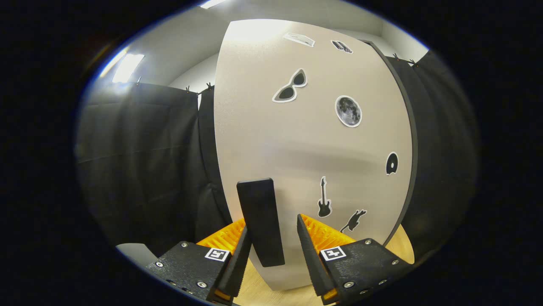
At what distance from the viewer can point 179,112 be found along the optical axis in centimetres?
103.4

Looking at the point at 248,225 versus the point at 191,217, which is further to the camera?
the point at 191,217

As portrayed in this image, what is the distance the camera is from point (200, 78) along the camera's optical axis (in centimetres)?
123.4

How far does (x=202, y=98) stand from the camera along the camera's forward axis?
119.1cm

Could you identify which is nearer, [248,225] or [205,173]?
[248,225]

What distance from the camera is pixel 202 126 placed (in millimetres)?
1208

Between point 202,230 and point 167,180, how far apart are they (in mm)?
620

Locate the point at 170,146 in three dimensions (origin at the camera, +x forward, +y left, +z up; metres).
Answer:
(0.961, 0.915, 0.122)

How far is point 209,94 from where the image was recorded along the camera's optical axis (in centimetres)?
115.7

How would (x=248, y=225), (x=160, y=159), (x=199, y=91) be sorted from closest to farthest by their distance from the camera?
(x=248, y=225)
(x=160, y=159)
(x=199, y=91)

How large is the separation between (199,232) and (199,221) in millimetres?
131

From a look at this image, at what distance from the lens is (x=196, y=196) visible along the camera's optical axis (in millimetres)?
1109

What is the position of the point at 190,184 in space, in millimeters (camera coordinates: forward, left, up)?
(1086, 777, -268)

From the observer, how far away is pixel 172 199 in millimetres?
905

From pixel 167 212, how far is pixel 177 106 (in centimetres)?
111.6

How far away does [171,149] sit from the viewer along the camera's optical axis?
967 mm

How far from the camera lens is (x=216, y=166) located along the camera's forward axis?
1200 mm

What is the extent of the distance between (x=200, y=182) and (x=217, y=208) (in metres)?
0.34

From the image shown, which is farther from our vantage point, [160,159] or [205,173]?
[205,173]

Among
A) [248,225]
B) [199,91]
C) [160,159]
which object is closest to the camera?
[248,225]

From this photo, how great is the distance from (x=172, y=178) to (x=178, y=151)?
0.909 ft

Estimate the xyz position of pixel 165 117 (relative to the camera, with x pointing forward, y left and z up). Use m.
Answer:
(0.895, 0.977, 0.423)

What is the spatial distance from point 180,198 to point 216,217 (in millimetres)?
432
